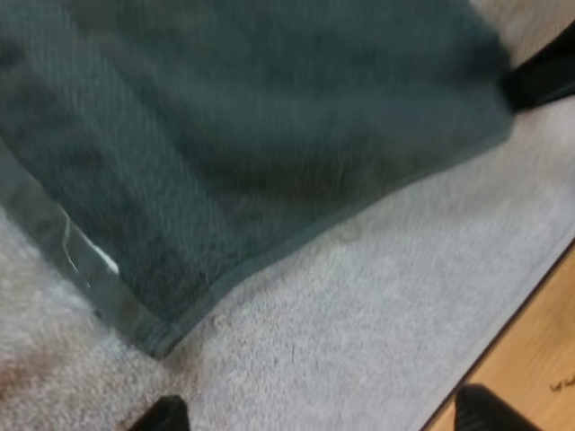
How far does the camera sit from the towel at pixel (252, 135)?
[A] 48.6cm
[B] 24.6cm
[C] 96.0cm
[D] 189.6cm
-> [B]
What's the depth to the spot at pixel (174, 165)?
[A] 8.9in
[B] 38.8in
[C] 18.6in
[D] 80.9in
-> [A]
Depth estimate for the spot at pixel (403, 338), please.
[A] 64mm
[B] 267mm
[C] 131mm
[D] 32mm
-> [B]
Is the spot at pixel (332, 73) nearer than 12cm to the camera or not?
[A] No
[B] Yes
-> [A]
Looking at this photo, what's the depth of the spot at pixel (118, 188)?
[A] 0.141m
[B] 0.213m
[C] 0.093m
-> [B]
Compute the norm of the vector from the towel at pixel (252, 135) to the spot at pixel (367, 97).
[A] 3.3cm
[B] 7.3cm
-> [B]
